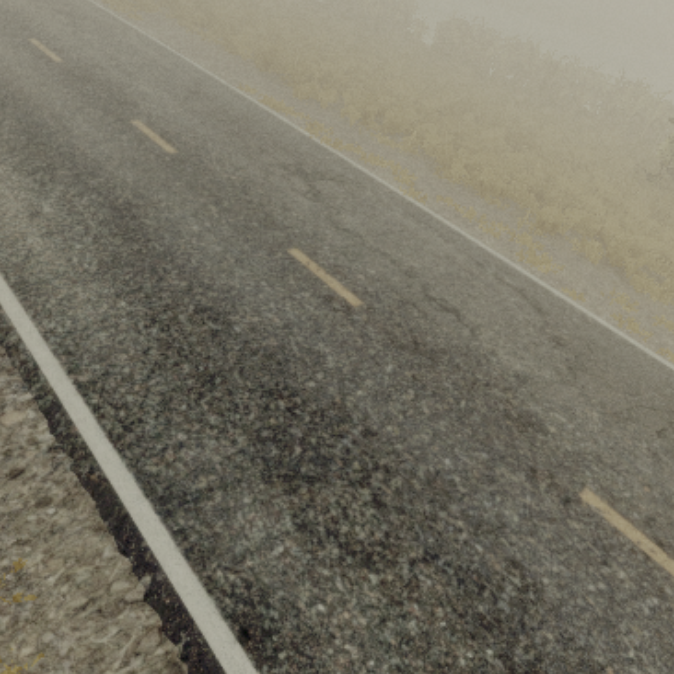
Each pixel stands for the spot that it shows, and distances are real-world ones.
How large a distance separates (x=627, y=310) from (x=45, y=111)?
11.0 meters

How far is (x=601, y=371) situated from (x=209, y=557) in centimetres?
567

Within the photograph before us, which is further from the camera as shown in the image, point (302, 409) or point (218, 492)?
point (302, 409)

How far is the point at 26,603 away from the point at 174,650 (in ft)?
3.71

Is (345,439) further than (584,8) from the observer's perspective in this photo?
No

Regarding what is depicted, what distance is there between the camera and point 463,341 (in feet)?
25.4

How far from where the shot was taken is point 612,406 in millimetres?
7354

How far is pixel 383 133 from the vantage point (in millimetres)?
14724

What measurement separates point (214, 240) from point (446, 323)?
348cm

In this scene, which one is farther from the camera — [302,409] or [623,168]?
[623,168]

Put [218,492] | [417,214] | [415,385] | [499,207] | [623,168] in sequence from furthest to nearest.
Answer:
[623,168] → [499,207] → [417,214] → [415,385] → [218,492]

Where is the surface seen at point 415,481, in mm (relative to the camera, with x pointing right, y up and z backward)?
(764, -1358, -5779)

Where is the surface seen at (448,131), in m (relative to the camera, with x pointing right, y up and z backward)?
(3.16, 5.82, -16.00)

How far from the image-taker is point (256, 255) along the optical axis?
328 inches

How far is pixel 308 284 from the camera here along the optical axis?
8.00m

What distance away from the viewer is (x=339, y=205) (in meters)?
10.2

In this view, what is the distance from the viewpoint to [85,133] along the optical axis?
404 inches

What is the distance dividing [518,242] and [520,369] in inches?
174

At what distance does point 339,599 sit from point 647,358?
6.16 m

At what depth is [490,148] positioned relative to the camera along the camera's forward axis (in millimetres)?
15170

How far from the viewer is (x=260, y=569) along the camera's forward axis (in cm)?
488

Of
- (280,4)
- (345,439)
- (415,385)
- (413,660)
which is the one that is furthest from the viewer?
(280,4)

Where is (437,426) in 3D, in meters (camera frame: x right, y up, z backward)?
(1.09, -0.93, -6.41)
